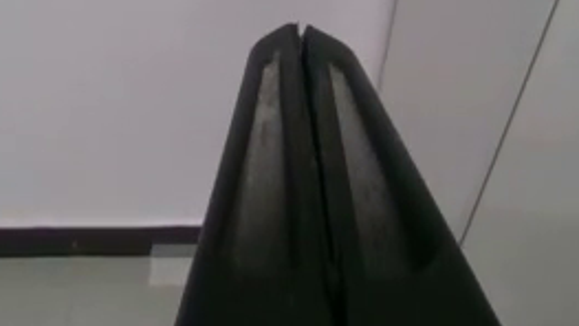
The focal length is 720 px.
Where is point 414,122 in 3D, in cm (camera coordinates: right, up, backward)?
(12.7, 4.3, -75.5)

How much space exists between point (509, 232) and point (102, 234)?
26.54 inches

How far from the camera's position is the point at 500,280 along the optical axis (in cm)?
71.1

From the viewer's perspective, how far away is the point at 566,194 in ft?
1.982

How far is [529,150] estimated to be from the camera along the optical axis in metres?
0.548

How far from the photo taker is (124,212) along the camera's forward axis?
108.7cm

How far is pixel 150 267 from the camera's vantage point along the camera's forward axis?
1151mm

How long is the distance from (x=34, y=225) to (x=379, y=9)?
62.6 centimetres

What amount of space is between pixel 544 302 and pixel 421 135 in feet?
0.682

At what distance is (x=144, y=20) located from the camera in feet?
2.664

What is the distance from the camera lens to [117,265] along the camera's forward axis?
1148 mm

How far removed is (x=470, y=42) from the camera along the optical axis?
58.9 cm

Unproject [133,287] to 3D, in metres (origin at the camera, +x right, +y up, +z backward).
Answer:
(-0.247, -0.192, -1.130)

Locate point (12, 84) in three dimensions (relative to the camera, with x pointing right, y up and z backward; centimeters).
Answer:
(-34.8, 9.7, -86.9)

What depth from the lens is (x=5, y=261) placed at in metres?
1.134
